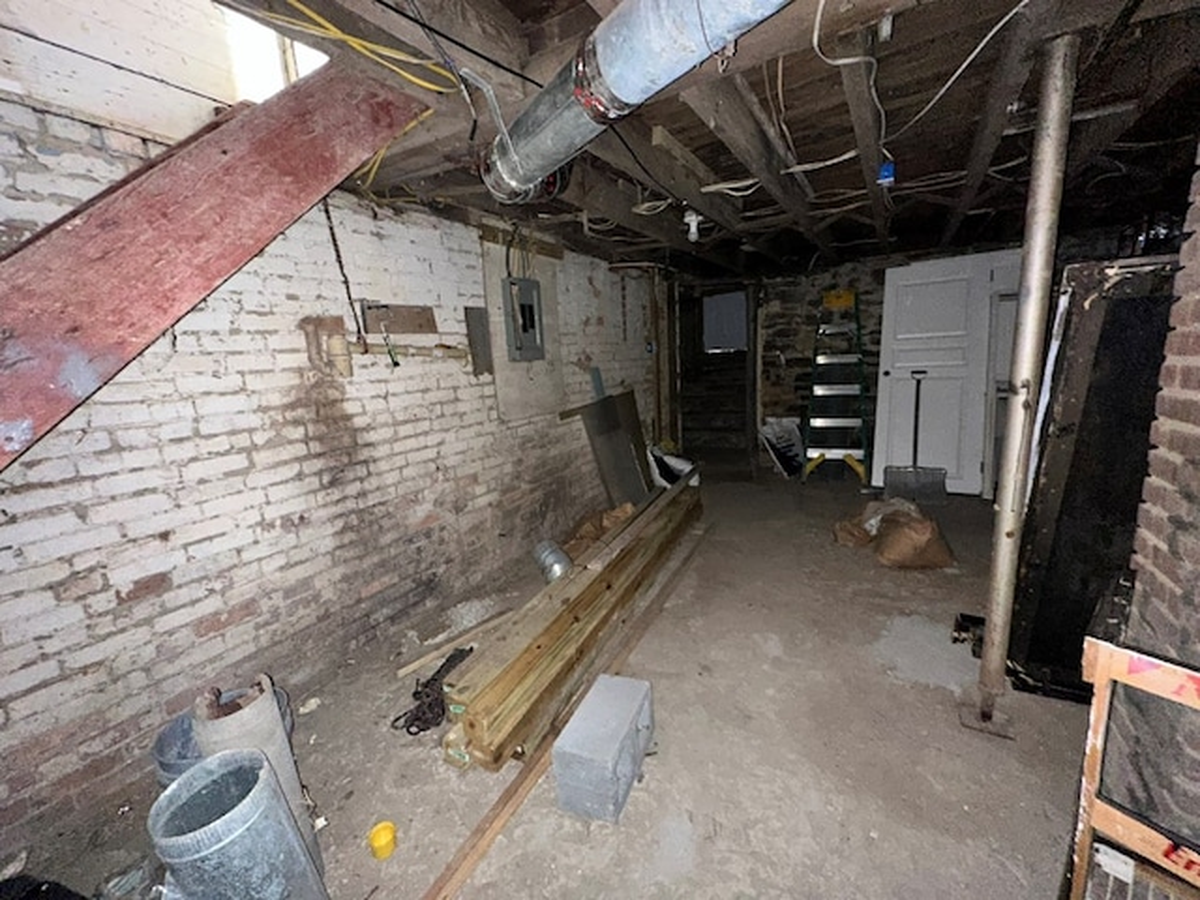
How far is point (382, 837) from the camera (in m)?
1.752
